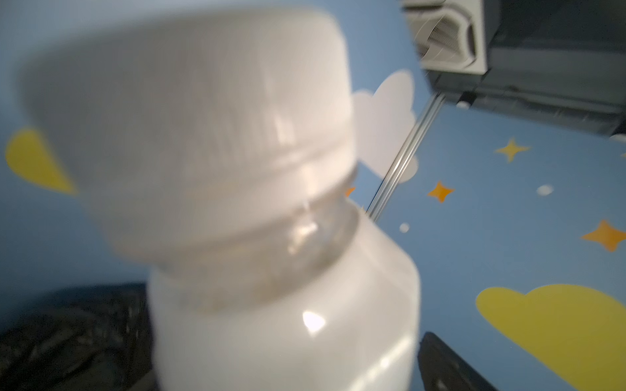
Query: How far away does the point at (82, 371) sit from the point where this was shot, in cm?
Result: Roughly 19.8 centimeters from the viewpoint.
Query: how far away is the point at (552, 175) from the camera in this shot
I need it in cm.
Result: It's 52.1 centimeters away.
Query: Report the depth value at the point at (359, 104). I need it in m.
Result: Its depth is about 0.482 meters.
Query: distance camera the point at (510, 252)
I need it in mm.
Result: Maybe 534 millimeters.
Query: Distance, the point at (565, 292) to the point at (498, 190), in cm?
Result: They're about 23.8 centimeters apart.
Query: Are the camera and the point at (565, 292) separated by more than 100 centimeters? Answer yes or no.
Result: No.
